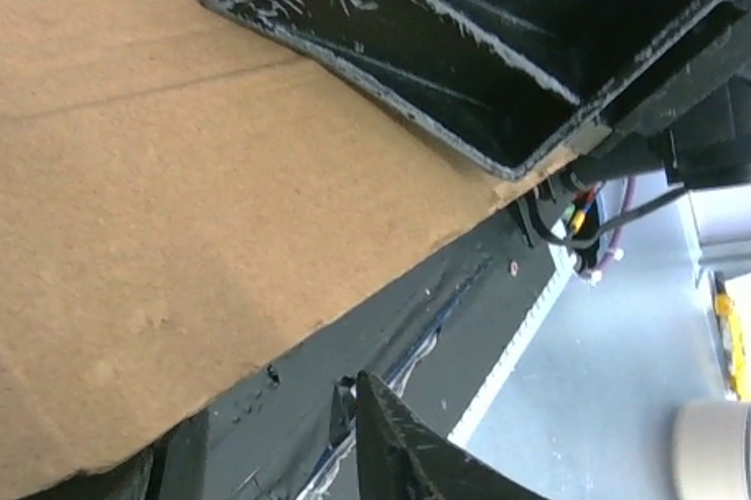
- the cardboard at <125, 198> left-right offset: 0.023 m left
